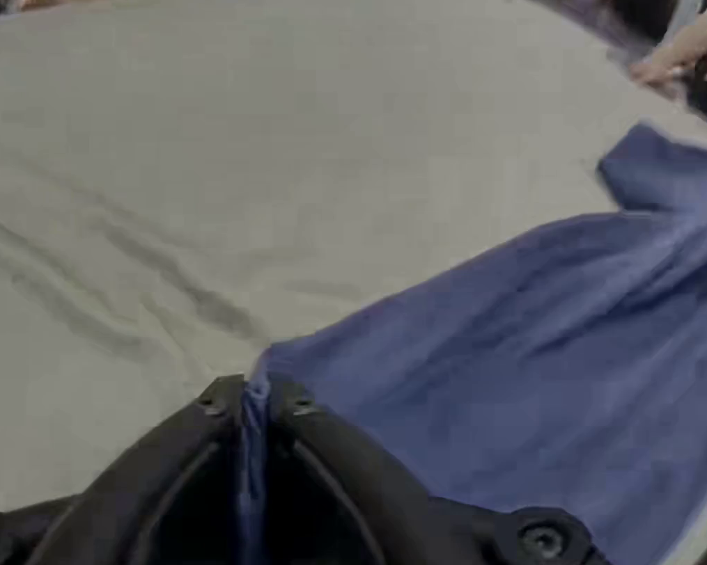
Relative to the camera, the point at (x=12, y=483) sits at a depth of 0.141 m.
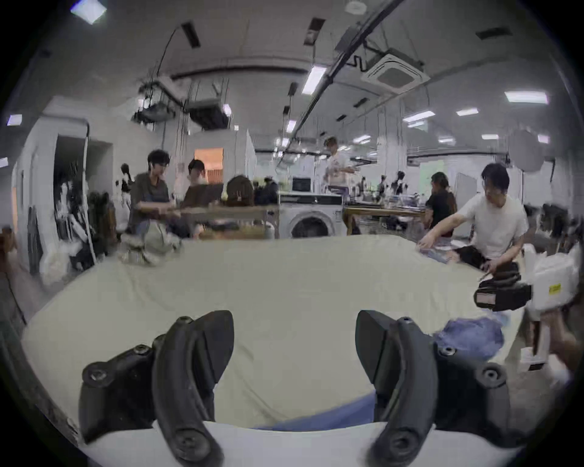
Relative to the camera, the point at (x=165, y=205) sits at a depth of 1.266 m.
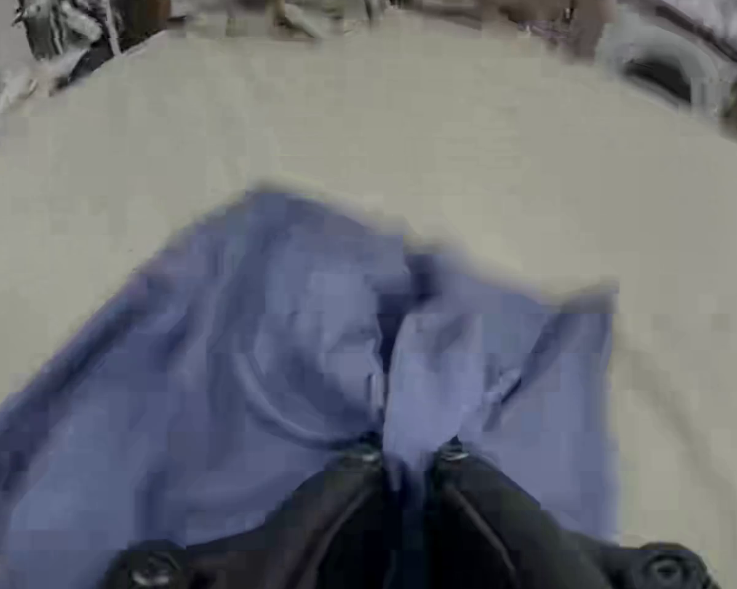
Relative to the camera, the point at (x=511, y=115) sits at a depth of 0.348 m.
